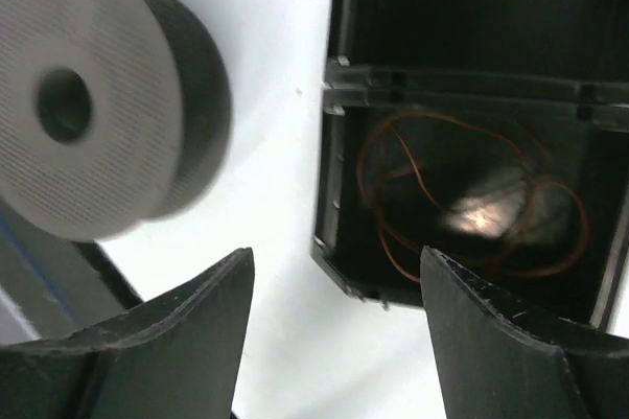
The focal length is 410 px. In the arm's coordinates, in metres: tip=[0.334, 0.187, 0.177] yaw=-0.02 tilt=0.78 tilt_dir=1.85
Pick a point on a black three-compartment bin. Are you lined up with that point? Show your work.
Black three-compartment bin: at (491, 136)
Where the gripper would land if it went straight down: (400, 201)
Offset right in the picture ≈ 0.060 m
Offset up in the picture ≈ 0.046 m
Picture right, in the arm's axes = (cos(yaw), sin(yaw)) = (cos(-0.02), sin(-0.02)) = (1.000, -0.020)
Picture up, in the arm's axes = (-sin(yaw), cos(yaw)) = (0.020, 1.000)
Move = offset right · picture right + offset up · picture up = 0.060 · (1.000, -0.020) + 0.046 · (0.020, 1.000) = (0.061, 0.045) m
Target = tip + move = (0.334, 0.187) + (0.061, 0.045) = (0.395, 0.232) m
Length of the move = √(0.061² + 0.045²) = 0.076 m
Lined up (within 0.02 m)? 0.076 ≥ 0.02, so no
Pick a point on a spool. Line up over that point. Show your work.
Spool: at (115, 89)
Where the gripper would land if it went straight down: (400, 201)
Offset right in the picture ≈ -0.184 m
Offset up in the picture ≈ 0.080 m
Picture right, in the arm's axes = (cos(yaw), sin(yaw)) = (cos(-0.02), sin(-0.02)) = (1.000, -0.020)
Picture up, in the arm's axes = (-sin(yaw), cos(yaw)) = (0.020, 1.000)
Move = offset right · picture right + offset up · picture up = -0.184 · (1.000, -0.020) + 0.080 · (0.020, 1.000) = (-0.182, 0.084) m
Target = tip + move = (0.334, 0.187) + (-0.182, 0.084) = (0.152, 0.271) m
Length of the move = √((-0.182)² + 0.084²) = 0.200 m
Lined up already (within 0.02 m)? 0.200 ≥ 0.02, so no
